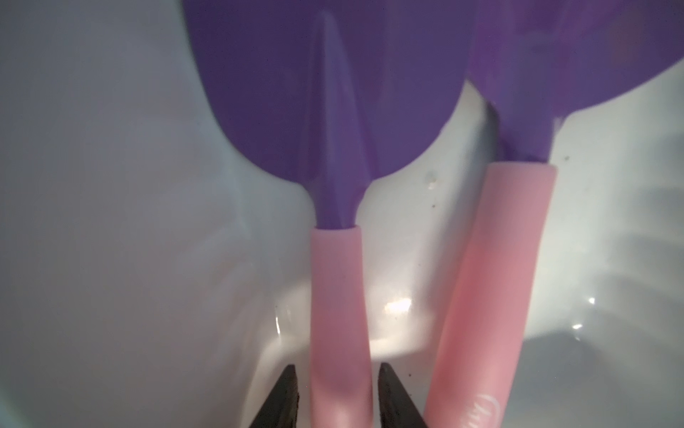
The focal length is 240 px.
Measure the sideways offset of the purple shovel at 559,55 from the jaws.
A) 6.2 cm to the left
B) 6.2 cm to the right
B

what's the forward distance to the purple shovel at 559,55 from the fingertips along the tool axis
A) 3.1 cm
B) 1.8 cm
B

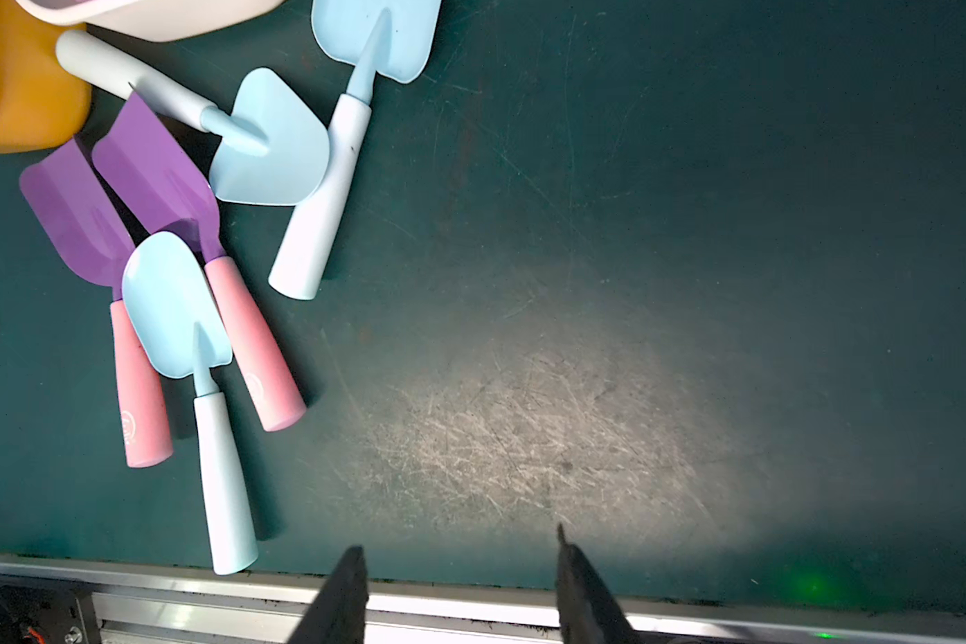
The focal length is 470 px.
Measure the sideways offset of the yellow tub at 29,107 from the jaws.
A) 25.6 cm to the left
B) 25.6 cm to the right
A

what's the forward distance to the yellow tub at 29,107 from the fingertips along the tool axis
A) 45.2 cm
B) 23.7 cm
B

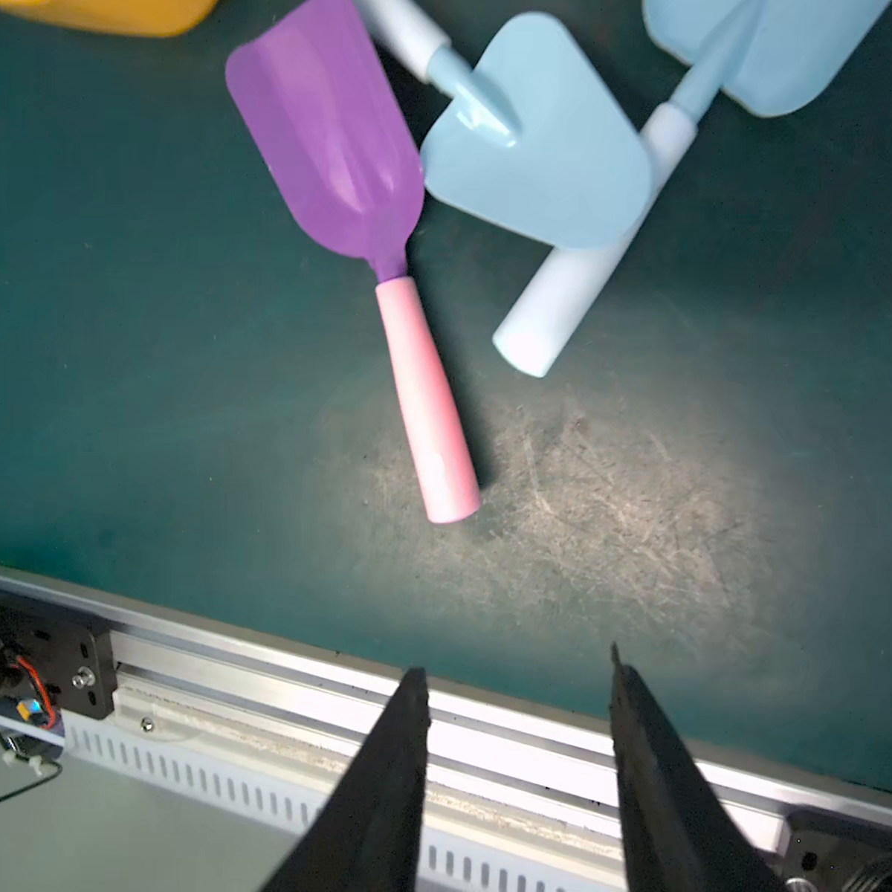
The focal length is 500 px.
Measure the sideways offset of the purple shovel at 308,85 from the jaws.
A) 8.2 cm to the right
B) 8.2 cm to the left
B

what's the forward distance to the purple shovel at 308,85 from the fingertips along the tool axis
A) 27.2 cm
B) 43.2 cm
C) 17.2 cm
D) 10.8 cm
C

